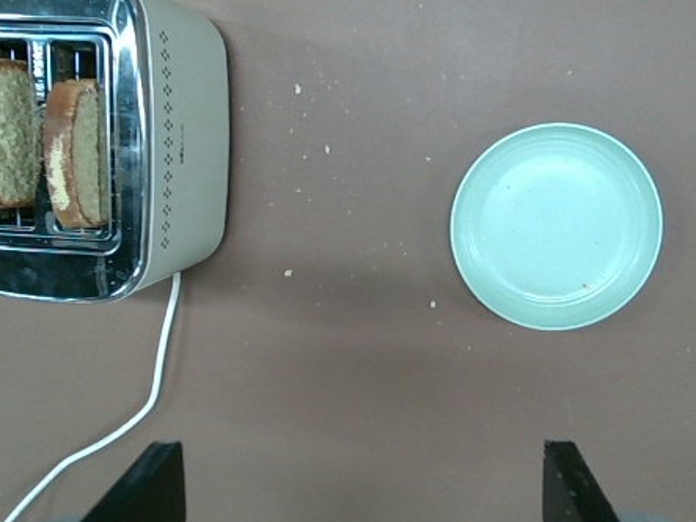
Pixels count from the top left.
**Tell me whether the toaster is left or right of the end effector.**
left

**In the picture from the camera on the wrist, what's the up/down difference between the toaster and the gripper's direction line in cm? Roughly is fine.**
18 up

**distance from camera to the toaster in cm? Roughly is fine. Digits only.**
42

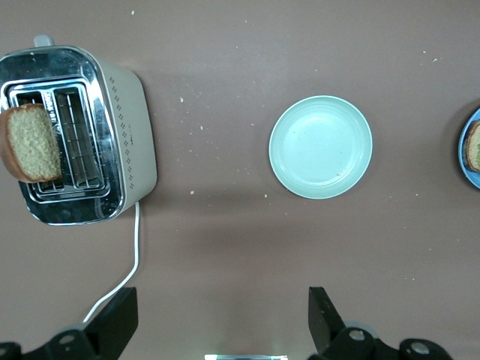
**Tell me whether the toaster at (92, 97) is left or right of the end effector.**
left

**In the picture from the camera on the wrist, what's the up/down difference between the toaster and the gripper's direction line in cm? Roughly is fine.**
16 up

**distance from camera to the toaster in cm? Roughly is fine. Digits only.**
39

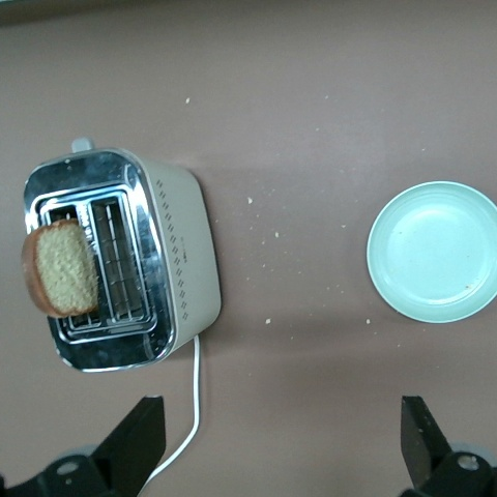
**Tell me whether the toaster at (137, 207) is left or right of the end effector.**
left

**In the picture from the camera on the wrist, what's the up/down difference between the toaster and the gripper's direction line in cm? Roughly is fine.**
9 up

**distance from camera to the toaster in cm? Roughly is fine. Digits only.**
43

